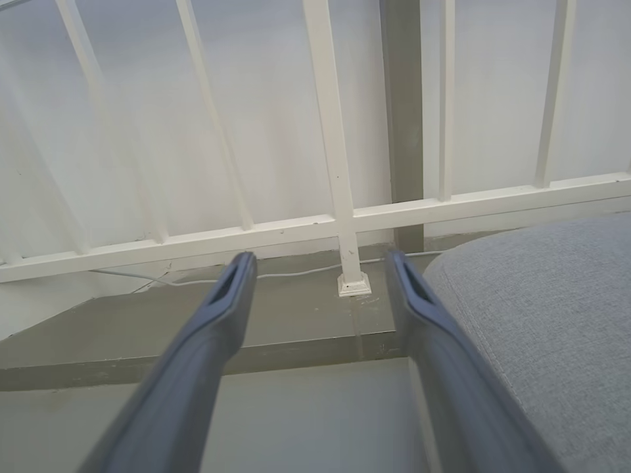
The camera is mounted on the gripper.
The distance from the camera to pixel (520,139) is 80.8 cm.
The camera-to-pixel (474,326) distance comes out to 27.6 cm.
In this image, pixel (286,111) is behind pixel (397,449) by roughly 30.8 cm.
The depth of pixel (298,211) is 92.4 cm.
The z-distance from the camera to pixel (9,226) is 72.2 cm.
